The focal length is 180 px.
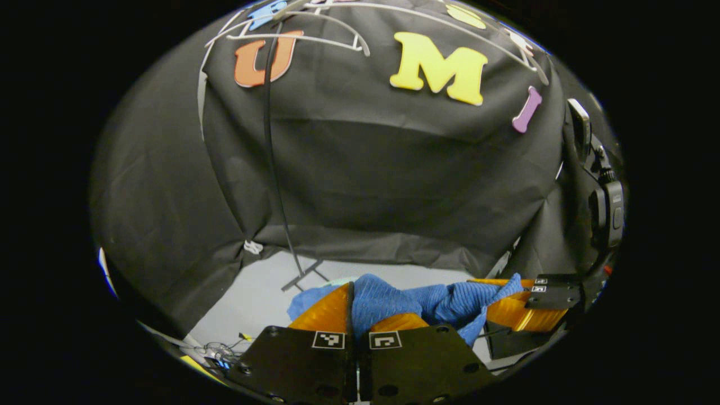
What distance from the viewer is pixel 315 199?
676 millimetres

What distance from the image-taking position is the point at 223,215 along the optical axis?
664mm

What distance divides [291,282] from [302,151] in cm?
65.0

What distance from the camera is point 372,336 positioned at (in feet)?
0.205

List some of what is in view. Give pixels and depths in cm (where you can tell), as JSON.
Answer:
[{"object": "blue ribbed garment", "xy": [428, 301]}, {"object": "grey floor", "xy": [258, 293], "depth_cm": 66.9}, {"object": "thin black rack pole", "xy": [271, 157]}]

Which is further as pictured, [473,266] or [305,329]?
[473,266]

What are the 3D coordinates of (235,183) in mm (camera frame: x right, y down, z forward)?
(-547, -112, 656)

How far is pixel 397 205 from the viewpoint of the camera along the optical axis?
2.159 ft

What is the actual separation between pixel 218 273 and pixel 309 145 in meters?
0.862

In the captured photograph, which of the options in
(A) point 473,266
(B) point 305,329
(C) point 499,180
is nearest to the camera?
(B) point 305,329

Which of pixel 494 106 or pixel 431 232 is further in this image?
pixel 431 232

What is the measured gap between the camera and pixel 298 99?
1.536 feet

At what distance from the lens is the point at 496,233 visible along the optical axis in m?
0.620

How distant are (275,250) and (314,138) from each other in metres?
0.676

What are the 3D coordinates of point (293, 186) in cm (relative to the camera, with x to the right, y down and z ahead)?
(-25.4, -8.5, 65.4)

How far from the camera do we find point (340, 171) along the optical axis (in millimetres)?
597

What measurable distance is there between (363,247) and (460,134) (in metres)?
0.643

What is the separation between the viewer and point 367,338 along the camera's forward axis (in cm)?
6.2
